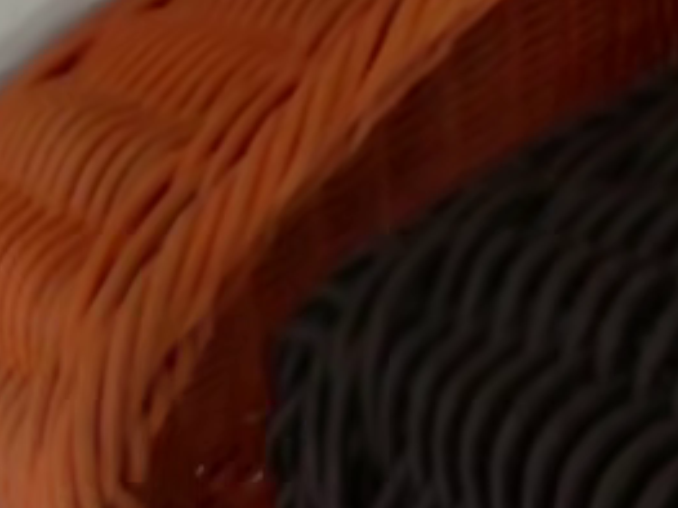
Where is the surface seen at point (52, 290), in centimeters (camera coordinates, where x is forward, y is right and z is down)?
(21.8, -4.0, 0.5)

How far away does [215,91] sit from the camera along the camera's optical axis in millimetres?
238

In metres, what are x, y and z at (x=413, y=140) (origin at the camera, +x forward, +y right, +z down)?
(0.377, 0.018, -0.027)

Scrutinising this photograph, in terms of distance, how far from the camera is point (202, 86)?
240 millimetres

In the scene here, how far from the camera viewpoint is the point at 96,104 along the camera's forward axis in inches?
9.79

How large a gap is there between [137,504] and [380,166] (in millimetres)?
180

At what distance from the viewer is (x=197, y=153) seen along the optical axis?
221 millimetres

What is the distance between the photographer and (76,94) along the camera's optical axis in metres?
0.257

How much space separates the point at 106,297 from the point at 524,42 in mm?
211

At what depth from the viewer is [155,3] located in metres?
0.287

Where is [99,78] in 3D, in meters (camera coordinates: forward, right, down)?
(0.262, -0.041, -0.030)

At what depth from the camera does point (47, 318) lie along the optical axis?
218 mm

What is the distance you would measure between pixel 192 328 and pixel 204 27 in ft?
0.252

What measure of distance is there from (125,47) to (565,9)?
0.166 metres

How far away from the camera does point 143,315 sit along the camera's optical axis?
199mm

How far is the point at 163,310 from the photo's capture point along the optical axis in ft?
0.654
